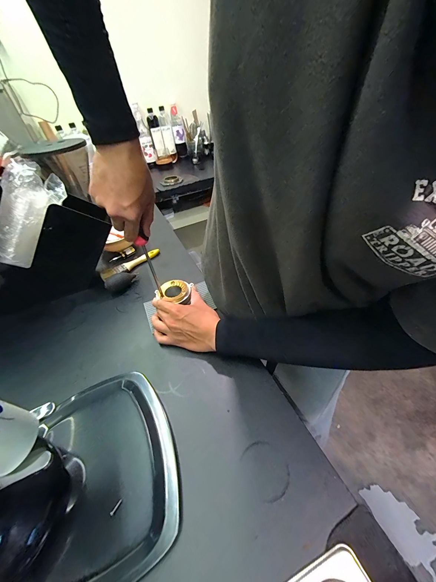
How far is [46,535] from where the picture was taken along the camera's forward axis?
0.27 meters

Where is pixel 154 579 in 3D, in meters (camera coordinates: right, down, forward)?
(-0.064, 0.292, 0.240)

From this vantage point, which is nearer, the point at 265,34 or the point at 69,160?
the point at 265,34

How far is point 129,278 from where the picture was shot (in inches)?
24.01

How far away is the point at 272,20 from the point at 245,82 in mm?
33

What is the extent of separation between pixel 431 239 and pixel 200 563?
365mm

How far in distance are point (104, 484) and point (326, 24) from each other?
0.47 metres

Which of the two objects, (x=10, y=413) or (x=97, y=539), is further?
(x=97, y=539)

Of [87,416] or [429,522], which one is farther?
[429,522]

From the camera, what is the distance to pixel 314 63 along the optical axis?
0.13 metres

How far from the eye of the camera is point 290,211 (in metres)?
0.20

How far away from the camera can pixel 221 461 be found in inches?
12.31

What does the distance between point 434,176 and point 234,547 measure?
1.233 ft

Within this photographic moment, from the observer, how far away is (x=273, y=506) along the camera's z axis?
27.3 cm

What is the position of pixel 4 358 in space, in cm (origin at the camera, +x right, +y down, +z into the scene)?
(-43.2, 13.7, 48.1)

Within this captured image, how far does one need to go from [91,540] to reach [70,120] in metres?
1.65

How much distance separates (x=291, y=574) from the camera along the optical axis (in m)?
0.23

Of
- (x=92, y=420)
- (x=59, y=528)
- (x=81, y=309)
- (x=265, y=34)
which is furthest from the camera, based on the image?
(x=81, y=309)

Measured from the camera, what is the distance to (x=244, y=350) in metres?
0.37

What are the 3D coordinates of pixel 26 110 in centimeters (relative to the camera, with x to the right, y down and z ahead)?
(-83.6, -78.7, 103.7)

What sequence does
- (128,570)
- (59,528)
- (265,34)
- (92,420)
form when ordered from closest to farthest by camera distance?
(265,34) → (128,570) → (59,528) → (92,420)

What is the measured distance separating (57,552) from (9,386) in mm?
286

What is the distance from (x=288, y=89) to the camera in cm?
14.6
